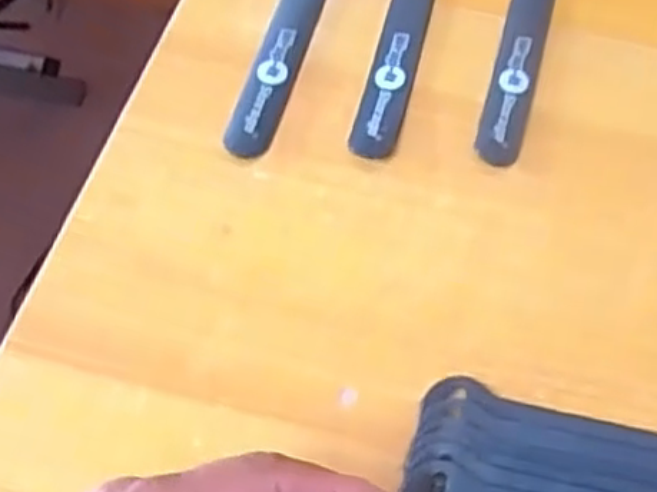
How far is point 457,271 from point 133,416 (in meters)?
0.133

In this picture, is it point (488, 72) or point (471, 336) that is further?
point (488, 72)

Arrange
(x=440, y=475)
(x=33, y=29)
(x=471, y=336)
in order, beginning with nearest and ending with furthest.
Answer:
(x=440, y=475)
(x=471, y=336)
(x=33, y=29)

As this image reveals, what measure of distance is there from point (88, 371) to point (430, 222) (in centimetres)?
14.2

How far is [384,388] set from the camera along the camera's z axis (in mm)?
347

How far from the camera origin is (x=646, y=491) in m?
0.311

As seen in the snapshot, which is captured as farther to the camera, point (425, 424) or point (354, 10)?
point (354, 10)

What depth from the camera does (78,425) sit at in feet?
1.159

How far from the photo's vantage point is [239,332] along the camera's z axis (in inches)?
14.36

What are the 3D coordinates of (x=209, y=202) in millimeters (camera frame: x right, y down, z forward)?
(-47, -18, 388)

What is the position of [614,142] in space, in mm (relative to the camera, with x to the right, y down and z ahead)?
(122, -44, 374)

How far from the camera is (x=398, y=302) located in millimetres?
361

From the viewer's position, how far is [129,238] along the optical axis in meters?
0.385

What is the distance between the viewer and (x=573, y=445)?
0.322 metres

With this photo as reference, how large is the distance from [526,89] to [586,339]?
0.374 feet

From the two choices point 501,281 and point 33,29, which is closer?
point 501,281

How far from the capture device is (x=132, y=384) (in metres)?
0.359

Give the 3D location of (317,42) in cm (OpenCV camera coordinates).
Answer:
(-0.5, -9.2, 41.4)

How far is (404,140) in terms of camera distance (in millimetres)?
385

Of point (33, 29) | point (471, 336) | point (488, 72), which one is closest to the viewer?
point (471, 336)

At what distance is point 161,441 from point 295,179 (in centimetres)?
11.6

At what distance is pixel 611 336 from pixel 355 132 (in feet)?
0.447

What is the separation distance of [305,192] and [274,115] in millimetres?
39
